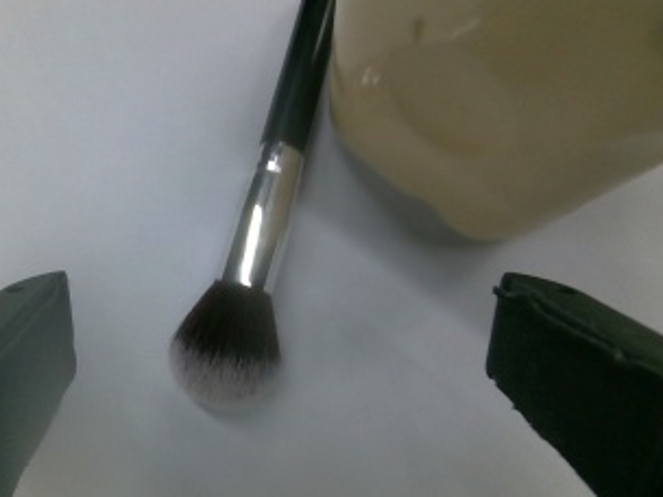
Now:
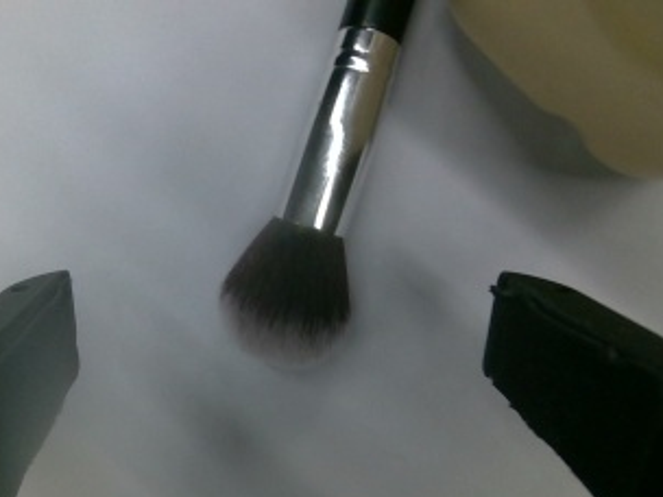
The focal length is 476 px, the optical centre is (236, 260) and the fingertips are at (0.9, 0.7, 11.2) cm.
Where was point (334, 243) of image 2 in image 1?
[264, 297]
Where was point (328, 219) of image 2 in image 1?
[257, 278]
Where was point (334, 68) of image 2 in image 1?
[256, 171]
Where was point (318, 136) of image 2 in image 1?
[247, 218]
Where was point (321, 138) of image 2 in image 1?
[249, 219]
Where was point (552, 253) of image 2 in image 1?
[436, 306]
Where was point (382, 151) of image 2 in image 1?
[298, 233]
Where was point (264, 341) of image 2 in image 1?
[206, 376]
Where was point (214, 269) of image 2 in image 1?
[167, 332]
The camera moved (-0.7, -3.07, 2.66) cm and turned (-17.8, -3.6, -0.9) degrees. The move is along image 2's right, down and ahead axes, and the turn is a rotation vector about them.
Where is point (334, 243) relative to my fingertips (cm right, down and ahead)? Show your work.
Same point in image 1: (264, 297)
Lens distortion: small
With the camera's turn undone = (264, 297) rotated by (17.8, 3.6, 0.9) degrees = (296, 147)
Parallax in y = 147 - 243 = -96 px
Pixels from centre = 147 - 260 = -113 px
Depth = (focal length * move down - pixels from centre * move ahead) / parallax = (476 * (-3.07) - (-113) * 2.66) / (-96) = (-1461.32 - (-300.58)) / (-96) = -1160.74 / (-96) = 12.1 cm
Right of the camera = (x - centre x) * depth / focal length = (334 - 236) * 12.1 / 476 = 2.5 cm
Down from the camera = (y - centre y) * depth / focal length = (243 - 260) * 12.1 / 476 = -0.4 cm
Offset = (right, down, depth) - fingertips = (2.5, -0.4, 12.1) - (0.9, 0.7, 11.2) = (1.6, -1.1, 0.9) cm
Would closing now pinch that exact spot? maybe
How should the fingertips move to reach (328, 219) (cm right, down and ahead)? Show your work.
Same point in image 1: (257, 278)
Lens distortion: small
With the camera's turn undone = (257, 278) rotated by (17.8, 3.6, 0.9) degrees = (290, 127)
Parallax in y = 127 - 219 = -92 px
Pixels from centre = 127 - 260 = -133 px
Depth = (focal length * move down - pixels from centre * move ahead) / parallax = (476 * (-3.07) - (-133) * 2.66) / (-92) = (-1461.32 - (-353.78)) / (-92) = -1107.54 / (-92) = 12.0 cm
Right of the camera = (x - centre x) * depth / focal length = (328 - 236) * 12.0 / 476 = 2.3 cm
Down from the camera = (y - centre y) * depth / focal length = (219 - 260) * 12.0 / 476 = -1.0 cm
Offset = (right, down, depth) - fingertips = (2.3, -1.0, 12.0) - (0.9, 0.7, 11.2) = (1.4, -1.7, 0.8) cm
Would closing now pinch that exact spot? maybe
